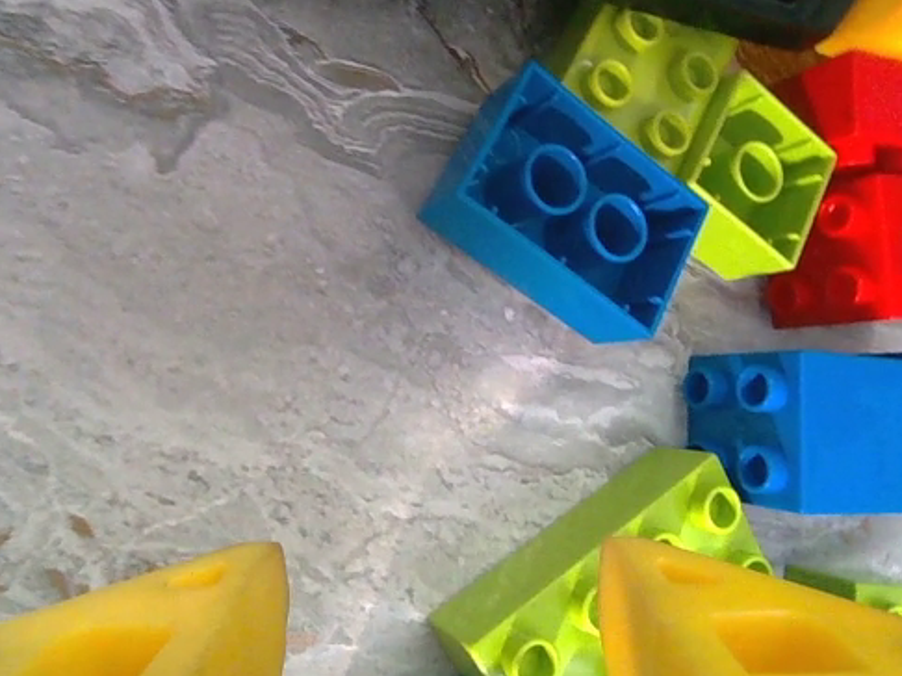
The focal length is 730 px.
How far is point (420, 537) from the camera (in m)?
0.141
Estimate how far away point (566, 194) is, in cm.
13.8
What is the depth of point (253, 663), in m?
0.078
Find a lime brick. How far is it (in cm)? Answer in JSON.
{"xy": [516, 630], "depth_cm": 12.7}
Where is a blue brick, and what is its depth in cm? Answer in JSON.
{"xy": [544, 194], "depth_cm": 14.0}
